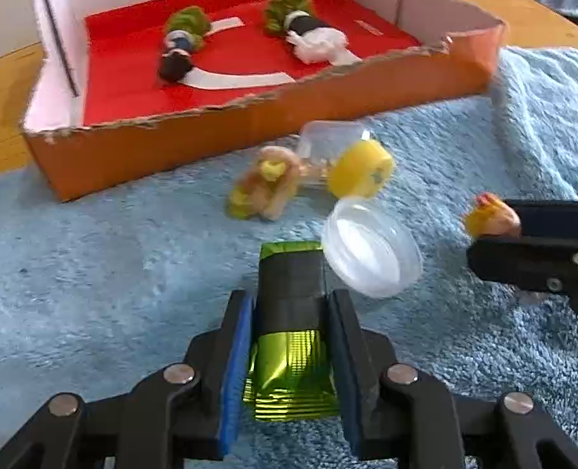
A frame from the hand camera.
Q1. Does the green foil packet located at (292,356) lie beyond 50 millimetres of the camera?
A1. Yes

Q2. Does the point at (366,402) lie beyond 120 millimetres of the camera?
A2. No

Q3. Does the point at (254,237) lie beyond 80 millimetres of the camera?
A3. Yes

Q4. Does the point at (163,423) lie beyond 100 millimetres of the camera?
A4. No

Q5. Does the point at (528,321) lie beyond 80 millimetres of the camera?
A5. Yes

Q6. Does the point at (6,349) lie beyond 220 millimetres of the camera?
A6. No

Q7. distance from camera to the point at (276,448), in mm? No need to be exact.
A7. About 109 millimetres

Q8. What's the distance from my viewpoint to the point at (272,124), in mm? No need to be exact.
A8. About 178 millimetres

